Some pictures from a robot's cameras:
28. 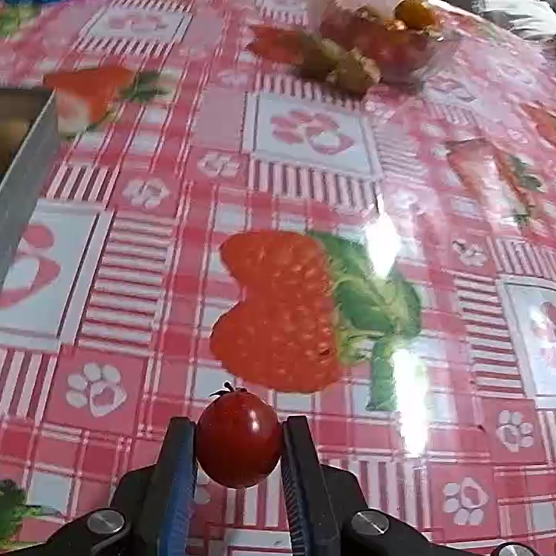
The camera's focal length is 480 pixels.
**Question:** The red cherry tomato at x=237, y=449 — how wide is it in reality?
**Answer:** 2.3 centimeters.

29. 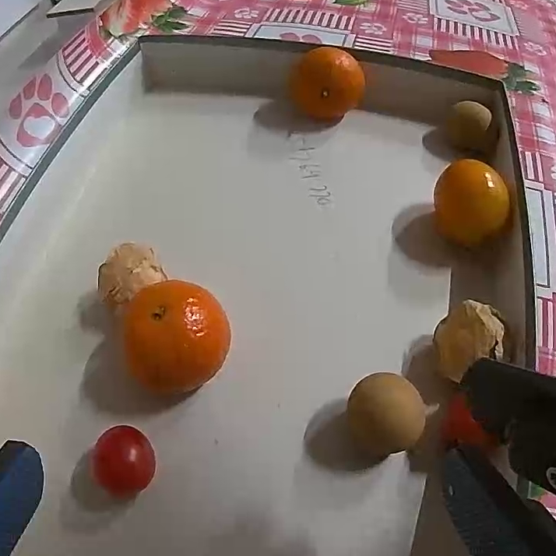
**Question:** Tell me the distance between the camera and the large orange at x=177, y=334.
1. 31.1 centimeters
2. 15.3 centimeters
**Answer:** 2

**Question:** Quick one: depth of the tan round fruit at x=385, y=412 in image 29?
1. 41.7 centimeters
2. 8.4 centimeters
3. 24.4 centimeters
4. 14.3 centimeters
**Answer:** 4

